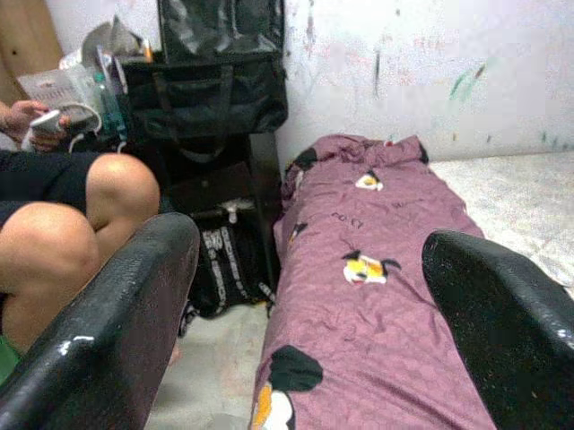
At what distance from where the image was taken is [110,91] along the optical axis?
116.5 cm

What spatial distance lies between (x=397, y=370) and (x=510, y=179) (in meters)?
0.876

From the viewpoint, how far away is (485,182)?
1.113 metres

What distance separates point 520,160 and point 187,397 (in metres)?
1.296

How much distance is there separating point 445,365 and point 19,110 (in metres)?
0.949

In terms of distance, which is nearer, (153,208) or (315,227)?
(153,208)

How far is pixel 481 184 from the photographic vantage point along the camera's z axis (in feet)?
3.593

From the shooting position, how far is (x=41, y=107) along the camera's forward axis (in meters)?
0.792

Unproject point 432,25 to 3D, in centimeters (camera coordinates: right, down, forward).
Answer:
(47.5, -62.3, 119.5)

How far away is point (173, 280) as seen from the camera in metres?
0.081

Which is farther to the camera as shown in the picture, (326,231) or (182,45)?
(182,45)

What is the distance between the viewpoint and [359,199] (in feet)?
3.314

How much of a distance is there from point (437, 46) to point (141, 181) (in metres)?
1.065

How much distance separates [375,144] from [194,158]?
653 millimetres

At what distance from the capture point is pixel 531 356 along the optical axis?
61 mm

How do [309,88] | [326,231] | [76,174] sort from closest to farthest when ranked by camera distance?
1. [76,174]
2. [326,231]
3. [309,88]

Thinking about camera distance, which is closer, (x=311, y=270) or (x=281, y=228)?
(x=311, y=270)

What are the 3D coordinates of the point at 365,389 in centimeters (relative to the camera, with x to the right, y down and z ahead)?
(10.0, 23.1, 47.6)

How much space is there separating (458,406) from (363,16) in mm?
1181

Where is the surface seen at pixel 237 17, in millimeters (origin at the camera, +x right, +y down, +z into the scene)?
(-176, -667, 1231)

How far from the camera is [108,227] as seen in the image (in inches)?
27.87

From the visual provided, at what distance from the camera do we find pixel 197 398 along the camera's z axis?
3.183 feet

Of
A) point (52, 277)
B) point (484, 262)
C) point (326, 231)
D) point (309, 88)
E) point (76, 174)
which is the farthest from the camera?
point (309, 88)
